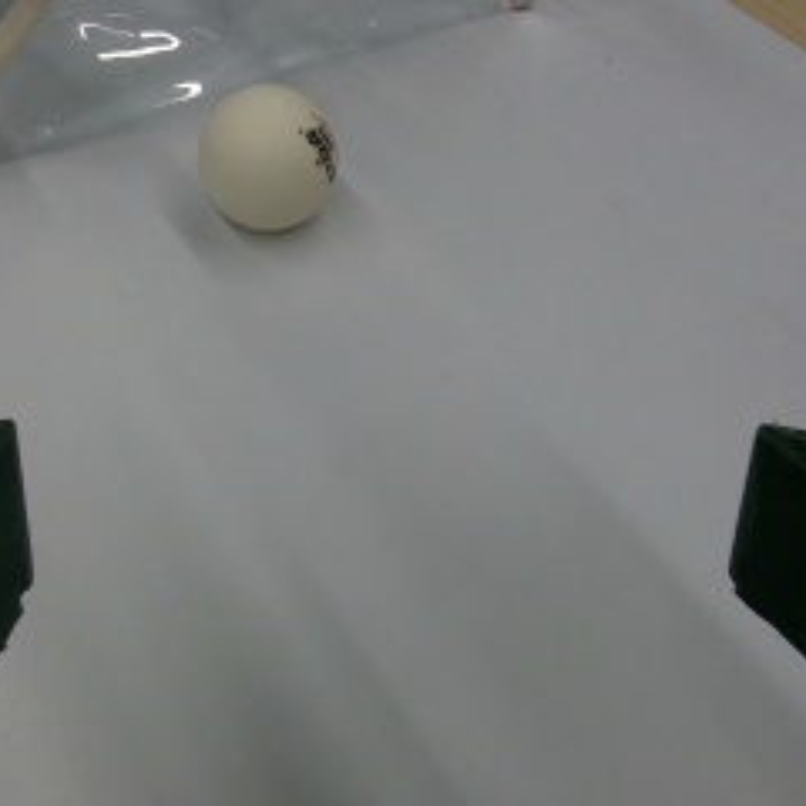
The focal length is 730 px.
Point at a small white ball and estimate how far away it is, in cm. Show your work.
Location: (270, 156)
Opposite edges: (268, 85), (268, 230)
Apparent size = 230 − 85 = 145 px
Physical size ≈ 3.9 cm
Depth = focal length × physical size ÷ apparent size = 730 × 3.9 ÷ 145 = 19.6 cm
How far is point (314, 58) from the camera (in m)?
0.269
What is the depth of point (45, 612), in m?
0.154
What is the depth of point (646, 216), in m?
0.235
